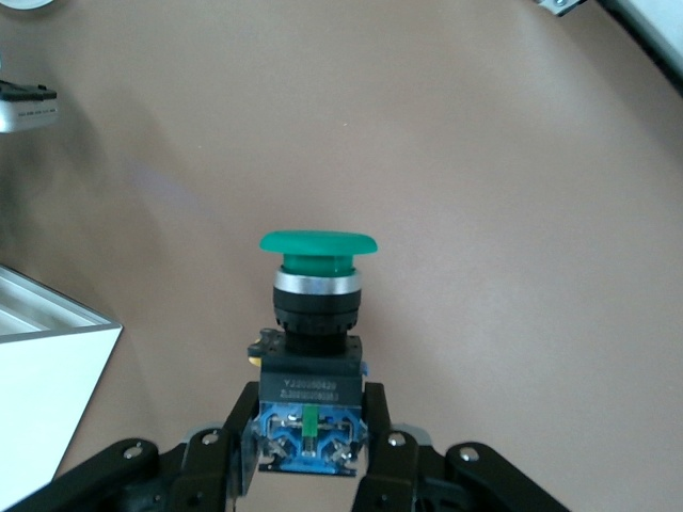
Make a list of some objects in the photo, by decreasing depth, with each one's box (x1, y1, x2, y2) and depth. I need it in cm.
white and black device: [0, 80, 59, 133]; 36.2 cm
white box: [0, 266, 123, 510]; 36.2 cm

